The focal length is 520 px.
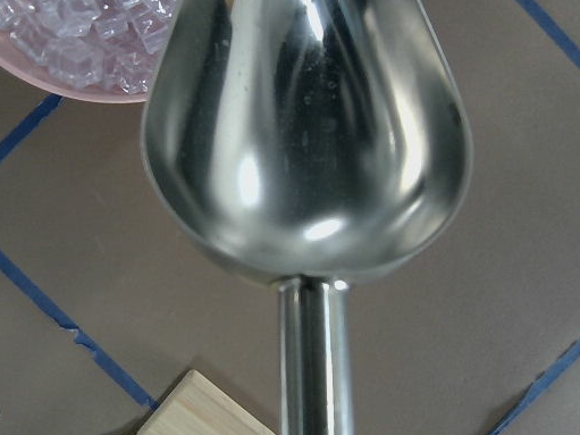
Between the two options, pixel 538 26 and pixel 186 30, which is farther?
pixel 538 26

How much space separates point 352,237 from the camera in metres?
0.131

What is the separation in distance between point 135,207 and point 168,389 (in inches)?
5.33

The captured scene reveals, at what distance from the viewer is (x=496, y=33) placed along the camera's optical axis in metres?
0.382

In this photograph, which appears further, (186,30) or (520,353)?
(520,353)

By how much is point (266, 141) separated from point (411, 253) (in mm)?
50

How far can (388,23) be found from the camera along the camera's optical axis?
140 millimetres

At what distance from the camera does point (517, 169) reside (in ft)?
1.277

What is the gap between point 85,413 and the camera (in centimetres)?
38.0

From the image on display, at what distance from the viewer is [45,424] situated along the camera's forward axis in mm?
378

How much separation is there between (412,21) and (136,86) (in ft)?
0.703

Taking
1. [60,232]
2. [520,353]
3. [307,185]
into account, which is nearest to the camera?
[307,185]

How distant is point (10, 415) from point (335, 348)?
0.346 m

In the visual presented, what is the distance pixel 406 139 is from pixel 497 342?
310 millimetres

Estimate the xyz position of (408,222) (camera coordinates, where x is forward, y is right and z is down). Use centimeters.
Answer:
(13.6, 3.0, 0.1)

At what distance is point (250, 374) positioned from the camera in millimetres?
386

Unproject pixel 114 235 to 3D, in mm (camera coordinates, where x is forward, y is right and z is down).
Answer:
(373, -127, 13)

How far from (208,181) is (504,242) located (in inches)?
12.40

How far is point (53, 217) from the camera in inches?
14.56

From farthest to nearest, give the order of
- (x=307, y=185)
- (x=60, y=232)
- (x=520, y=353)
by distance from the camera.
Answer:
(x=520, y=353), (x=60, y=232), (x=307, y=185)

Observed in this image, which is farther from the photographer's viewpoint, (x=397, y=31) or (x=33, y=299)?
(x=33, y=299)

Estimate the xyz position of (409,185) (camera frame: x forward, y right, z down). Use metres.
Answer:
(0.135, 0.030, -0.008)

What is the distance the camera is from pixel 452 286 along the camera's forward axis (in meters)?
0.392
